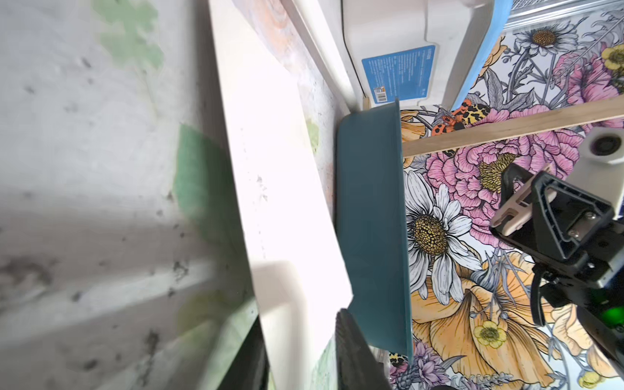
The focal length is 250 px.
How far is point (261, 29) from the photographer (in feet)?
0.417

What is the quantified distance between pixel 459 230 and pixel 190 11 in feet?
2.471

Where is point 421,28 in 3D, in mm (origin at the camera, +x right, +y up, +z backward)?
(136, 194, -304)

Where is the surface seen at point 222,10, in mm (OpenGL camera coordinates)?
(-34, 65, -90)

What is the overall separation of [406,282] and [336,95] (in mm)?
178

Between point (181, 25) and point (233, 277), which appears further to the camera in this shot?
point (233, 277)

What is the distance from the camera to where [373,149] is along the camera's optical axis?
233 millimetres

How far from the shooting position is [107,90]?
0.058m

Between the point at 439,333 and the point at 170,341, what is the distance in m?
0.771

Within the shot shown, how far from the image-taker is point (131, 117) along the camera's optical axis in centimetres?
6.3

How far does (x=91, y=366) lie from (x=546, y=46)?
960 millimetres

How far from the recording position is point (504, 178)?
0.818 ft

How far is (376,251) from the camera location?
0.216 metres

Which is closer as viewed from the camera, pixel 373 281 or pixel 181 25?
pixel 181 25

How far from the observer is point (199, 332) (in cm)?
8.5

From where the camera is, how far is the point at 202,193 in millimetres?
86

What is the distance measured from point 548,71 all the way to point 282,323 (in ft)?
2.905

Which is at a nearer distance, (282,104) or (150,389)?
(150,389)

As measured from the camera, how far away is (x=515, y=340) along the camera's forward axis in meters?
0.620

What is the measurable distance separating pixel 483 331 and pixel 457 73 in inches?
23.33

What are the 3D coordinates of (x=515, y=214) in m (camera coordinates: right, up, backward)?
(0.206, -0.018, -0.257)

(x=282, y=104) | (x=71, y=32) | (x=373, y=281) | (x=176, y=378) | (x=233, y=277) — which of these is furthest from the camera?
(x=373, y=281)

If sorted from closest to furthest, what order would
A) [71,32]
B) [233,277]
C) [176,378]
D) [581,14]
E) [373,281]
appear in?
[71,32], [176,378], [233,277], [373,281], [581,14]
